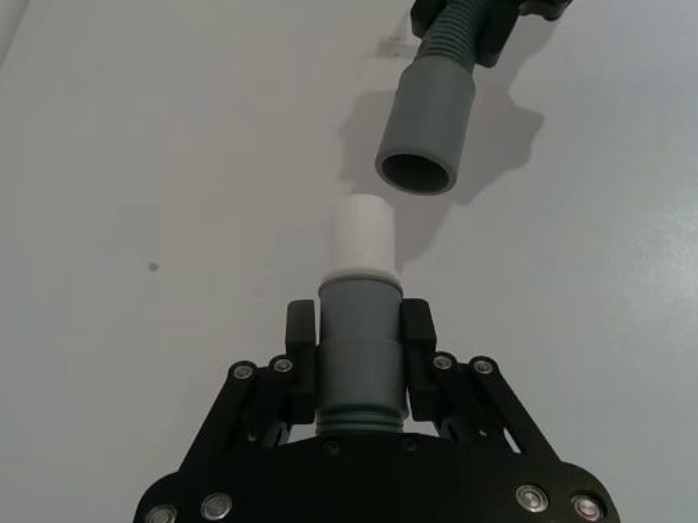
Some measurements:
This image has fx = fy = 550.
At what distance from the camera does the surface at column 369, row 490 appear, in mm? 98
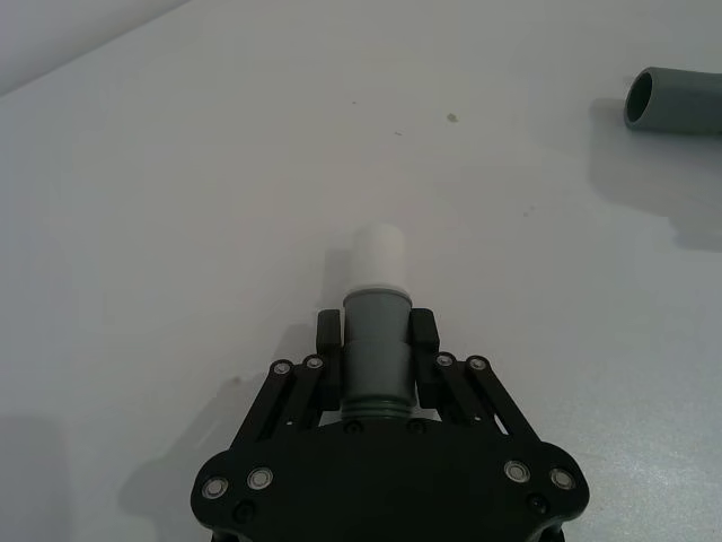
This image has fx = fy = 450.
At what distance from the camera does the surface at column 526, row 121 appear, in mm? 238
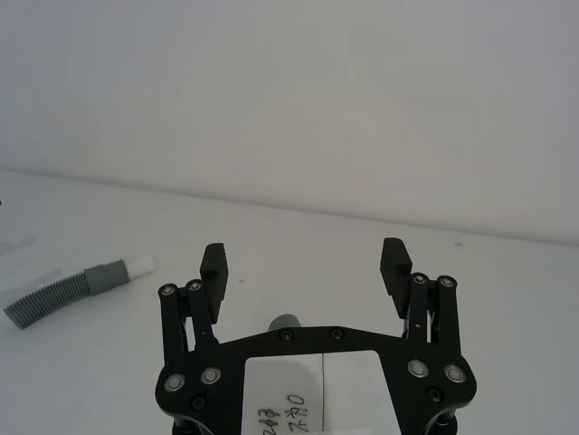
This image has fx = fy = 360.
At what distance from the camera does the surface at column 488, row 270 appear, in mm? 408
